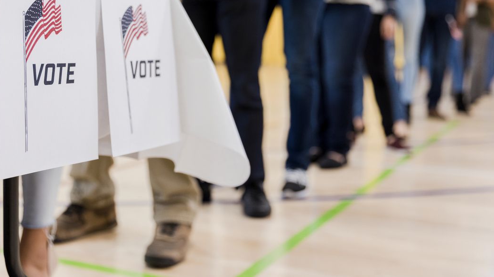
Input: Before the grasp: does the tan work boot @ [83, 222] fit within a 0.05 meters grip aperture?
Output: no
Input: Find the real distance, not the image one, between the tan work boot @ [83, 222] and the dark blue jeans @ [241, 45]. Roughly is fine. Tell me briefly.
Output: Around 0.9 meters.
Input: At what distance from the camera does the khaki cargo pants @ [161, 171] appear? Roughly is fine. Tell me briefly.
Output: Depth: 2.9 meters.
